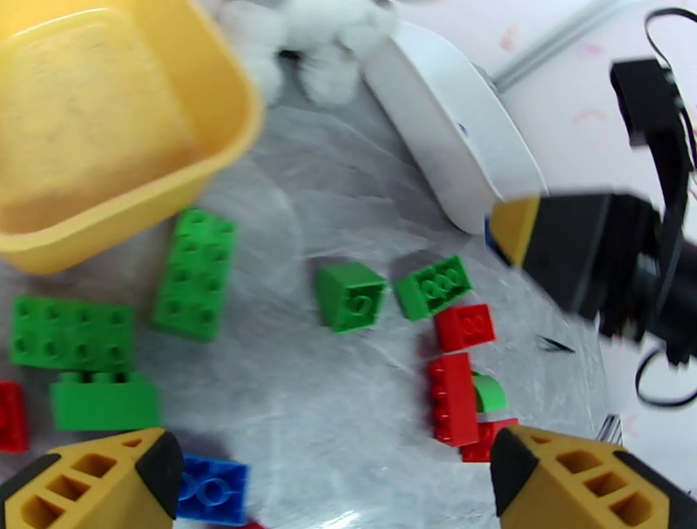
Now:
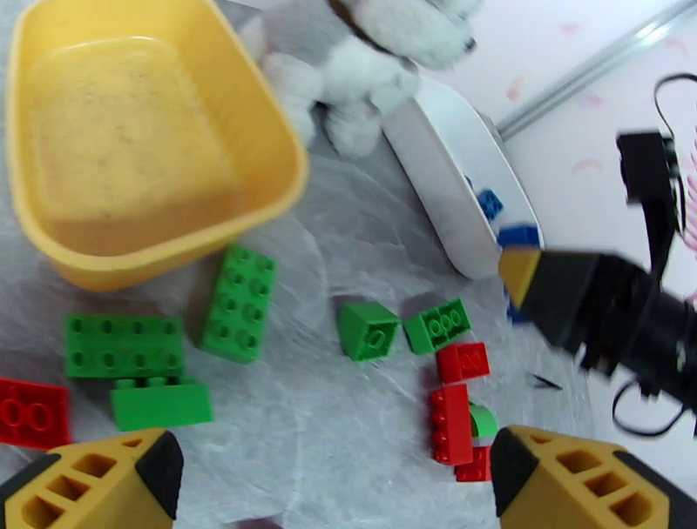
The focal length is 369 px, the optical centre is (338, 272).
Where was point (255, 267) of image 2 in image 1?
[211, 231]
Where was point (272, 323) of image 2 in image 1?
[236, 293]
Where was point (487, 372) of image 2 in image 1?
[492, 338]
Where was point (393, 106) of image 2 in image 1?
[368, 47]
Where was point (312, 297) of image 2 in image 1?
[284, 262]
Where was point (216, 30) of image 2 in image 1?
out of view
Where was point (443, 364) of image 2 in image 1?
[441, 329]
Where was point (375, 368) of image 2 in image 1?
[362, 338]
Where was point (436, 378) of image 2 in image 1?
[435, 346]
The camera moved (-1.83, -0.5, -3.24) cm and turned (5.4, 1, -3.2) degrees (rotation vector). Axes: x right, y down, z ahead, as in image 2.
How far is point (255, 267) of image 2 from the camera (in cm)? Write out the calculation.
Same point in image 1: (211, 231)
Lens distortion: too large to triangulate
Depth by eye ≈ 21.2 cm
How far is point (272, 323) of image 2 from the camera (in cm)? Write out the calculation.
Same point in image 1: (236, 293)
Lens distortion: small
With the camera's turn undone = (236, 293) rotated by (-5.4, -1, 3.2) degrees = (226, 322)
Parallax in x = 226 - 272 = -46 px
Pixels from centre = 226 - 338 = -112 px
Depth = (focal length × move right - pixels from centre × move ahead) / parallax = (369 × (-1.83) - (-112) × (-3.24)) / (-46) = (-675.27 - 362.88) / (-46) = -1038.15 / (-46) = 22.6 cm
